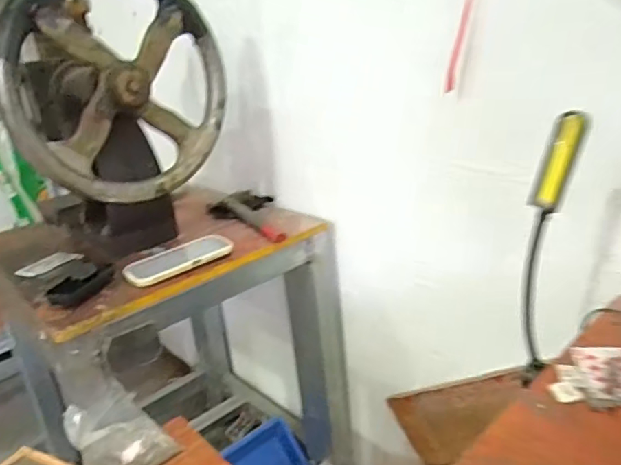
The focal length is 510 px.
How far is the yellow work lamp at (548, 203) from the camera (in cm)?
46.9
